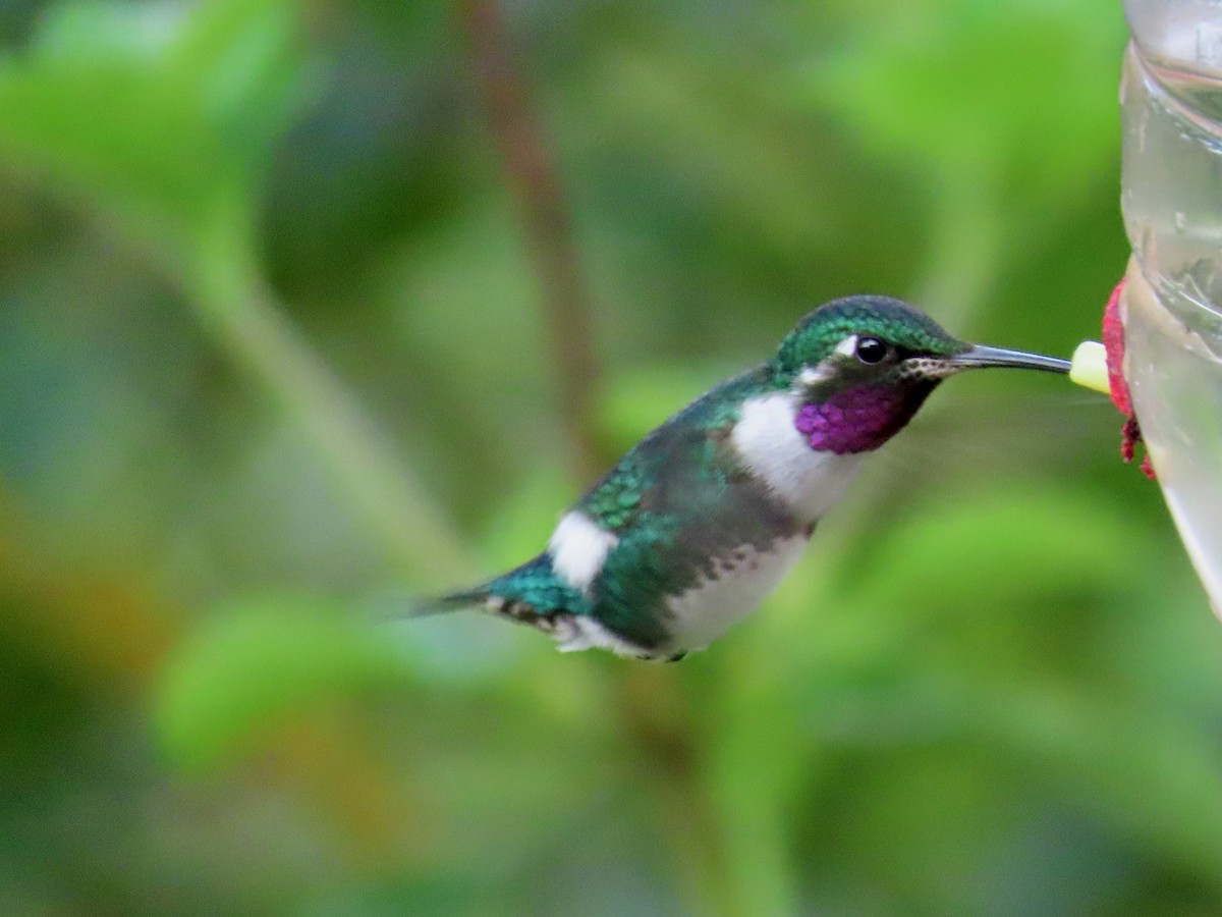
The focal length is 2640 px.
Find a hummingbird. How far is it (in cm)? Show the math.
Location: (729, 487)
Opposite edges: (539, 629), (940, 330)
Apparent size = sqrt((940 - 539)**2 + (629 - 330)**2) = 500 px
Physical size ~ 5.5 cm
Depth = focal length * physical size / apparent size = 2640 * 5.5 / 500 = 29.0 cm
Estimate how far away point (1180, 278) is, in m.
0.28
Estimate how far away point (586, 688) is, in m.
0.40
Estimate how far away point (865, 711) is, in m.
0.40
